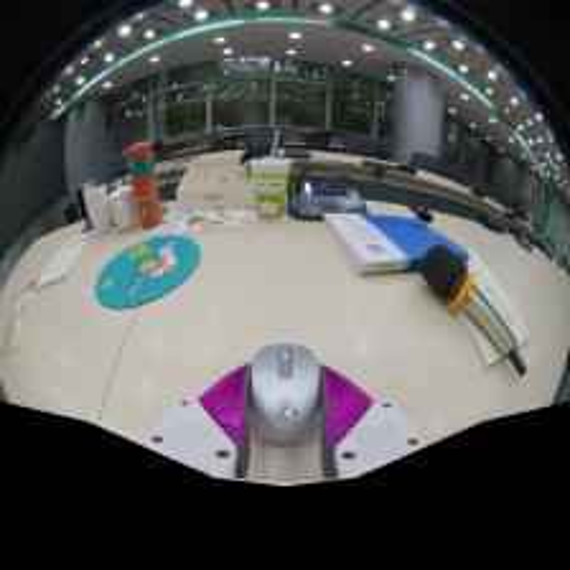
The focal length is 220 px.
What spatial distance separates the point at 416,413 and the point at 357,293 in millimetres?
185

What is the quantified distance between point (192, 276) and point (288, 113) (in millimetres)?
5179

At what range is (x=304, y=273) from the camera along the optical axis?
340 millimetres

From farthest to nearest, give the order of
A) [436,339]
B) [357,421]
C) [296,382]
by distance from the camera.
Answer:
[436,339] > [296,382] > [357,421]

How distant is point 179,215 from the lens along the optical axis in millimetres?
531

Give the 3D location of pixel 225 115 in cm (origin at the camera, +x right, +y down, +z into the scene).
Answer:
(-130.7, -366.0, 365.4)

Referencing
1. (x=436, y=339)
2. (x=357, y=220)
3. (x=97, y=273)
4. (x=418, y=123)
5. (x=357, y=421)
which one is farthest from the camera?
(x=418, y=123)

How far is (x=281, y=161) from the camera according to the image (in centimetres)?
41.3

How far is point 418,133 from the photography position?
8.403ft

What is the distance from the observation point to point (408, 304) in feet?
0.96

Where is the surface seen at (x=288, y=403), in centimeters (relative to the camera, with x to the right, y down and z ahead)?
(0.2, 7.3, 12.3)

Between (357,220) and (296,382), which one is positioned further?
(357,220)

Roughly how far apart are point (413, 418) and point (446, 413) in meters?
0.05

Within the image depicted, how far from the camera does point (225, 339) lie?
0.781ft

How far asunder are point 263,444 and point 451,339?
0.27m

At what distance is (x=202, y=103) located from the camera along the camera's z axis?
330.6cm

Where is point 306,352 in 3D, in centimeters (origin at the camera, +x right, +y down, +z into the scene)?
(1.5, 4.9, 15.5)

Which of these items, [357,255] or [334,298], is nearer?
[334,298]

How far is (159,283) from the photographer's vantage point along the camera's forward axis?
0.998ft

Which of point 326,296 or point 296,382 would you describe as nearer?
point 296,382

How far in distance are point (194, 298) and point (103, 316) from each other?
0.16 m

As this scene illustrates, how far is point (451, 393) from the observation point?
174 millimetres

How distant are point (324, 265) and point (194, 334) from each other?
224 mm
